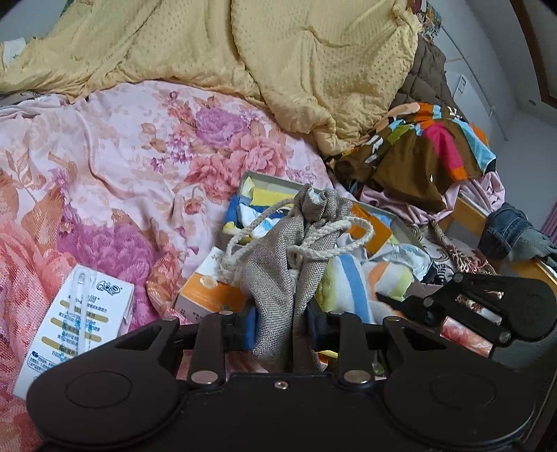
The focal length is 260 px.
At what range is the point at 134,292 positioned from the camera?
0.18m

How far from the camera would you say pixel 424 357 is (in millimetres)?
61

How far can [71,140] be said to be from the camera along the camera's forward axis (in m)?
0.23

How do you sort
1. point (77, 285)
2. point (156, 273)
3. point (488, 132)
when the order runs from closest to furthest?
1. point (77, 285)
2. point (156, 273)
3. point (488, 132)

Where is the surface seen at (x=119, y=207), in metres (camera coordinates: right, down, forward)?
(-0.189, -0.039, 0.260)

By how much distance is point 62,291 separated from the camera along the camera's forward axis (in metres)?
0.12

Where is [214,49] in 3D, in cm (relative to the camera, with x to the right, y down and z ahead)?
(-17.9, -50.9, 54.2)

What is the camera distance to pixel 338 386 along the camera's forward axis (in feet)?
0.19

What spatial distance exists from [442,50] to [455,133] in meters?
1.25

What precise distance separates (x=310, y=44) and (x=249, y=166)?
61.9 centimetres

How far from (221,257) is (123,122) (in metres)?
0.36

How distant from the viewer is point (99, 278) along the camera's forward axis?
0.491 feet

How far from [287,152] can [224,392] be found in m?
0.61

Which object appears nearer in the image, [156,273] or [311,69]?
[156,273]

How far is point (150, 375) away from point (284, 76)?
0.84 metres

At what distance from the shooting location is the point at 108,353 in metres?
0.06

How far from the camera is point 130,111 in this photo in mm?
392

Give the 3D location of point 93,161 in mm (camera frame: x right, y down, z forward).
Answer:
(-273, -114, 293)

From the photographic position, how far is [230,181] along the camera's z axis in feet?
1.64

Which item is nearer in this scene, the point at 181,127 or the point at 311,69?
the point at 181,127

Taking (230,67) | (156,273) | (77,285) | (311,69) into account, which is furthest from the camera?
(311,69)

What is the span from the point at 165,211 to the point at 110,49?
0.54 meters

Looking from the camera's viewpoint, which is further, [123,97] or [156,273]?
[123,97]
